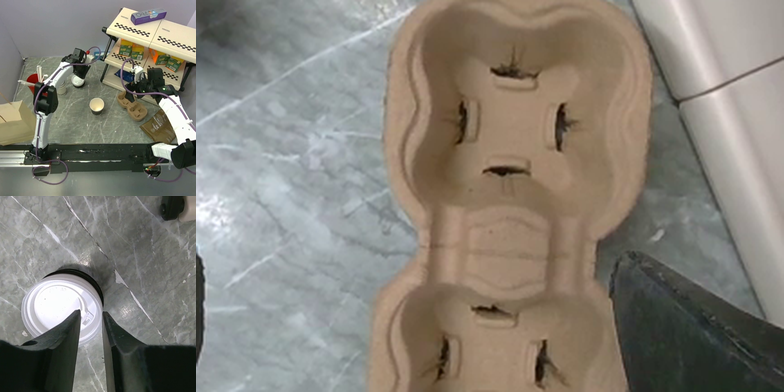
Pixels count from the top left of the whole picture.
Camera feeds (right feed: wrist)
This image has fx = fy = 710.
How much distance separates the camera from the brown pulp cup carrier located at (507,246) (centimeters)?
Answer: It's roughly 28.1 cm from the lens.
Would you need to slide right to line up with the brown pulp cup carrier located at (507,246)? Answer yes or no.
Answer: Yes
